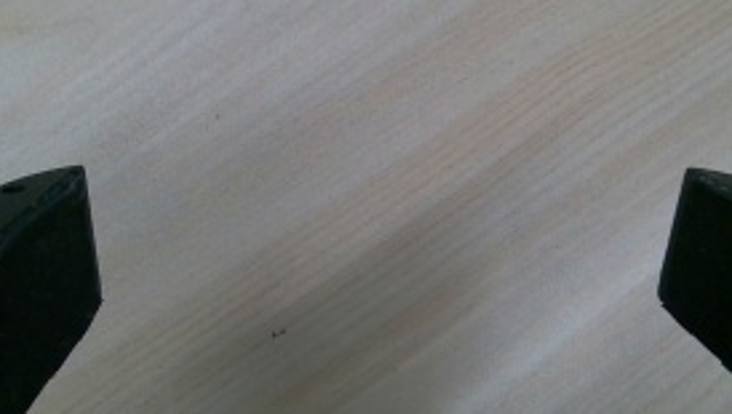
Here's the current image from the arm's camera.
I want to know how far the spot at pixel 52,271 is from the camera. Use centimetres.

Close to 7.5 centimetres.

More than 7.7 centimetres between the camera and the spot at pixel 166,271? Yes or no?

Yes

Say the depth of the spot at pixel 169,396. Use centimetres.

Looks like 12.9 centimetres.

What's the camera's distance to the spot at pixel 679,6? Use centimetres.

Its depth is about 15.8 centimetres.

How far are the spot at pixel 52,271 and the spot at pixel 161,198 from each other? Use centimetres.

Somewhere around 6.0 centimetres.

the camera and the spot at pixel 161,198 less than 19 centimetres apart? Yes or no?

Yes

